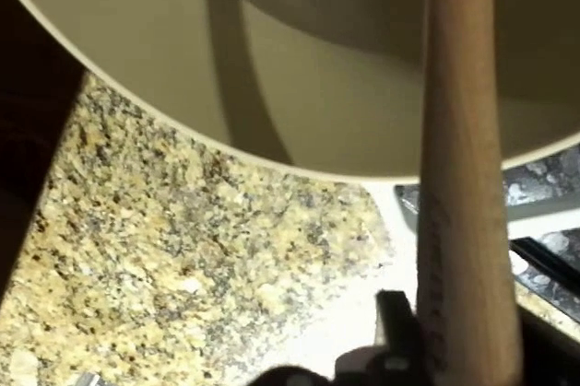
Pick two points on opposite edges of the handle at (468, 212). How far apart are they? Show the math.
Real span ~ 1.8 cm
Opposite edges: (419, 215), (503, 210)
Span in the image = sqrt((503 - 419)**2 + (215 - 210)**2) = 84 px
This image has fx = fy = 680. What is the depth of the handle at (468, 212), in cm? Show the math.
Distance from the camera = focal length * real span / span in the image = 680 * 1.8 / 84 = 14.6 cm
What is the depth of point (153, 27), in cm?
23.9
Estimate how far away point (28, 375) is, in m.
0.673
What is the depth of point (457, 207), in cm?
14.6
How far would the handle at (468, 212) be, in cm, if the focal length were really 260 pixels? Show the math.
Distance from the camera = focal length * real span / span in the image = 260 * 1.8 / 84 = 5.6 cm
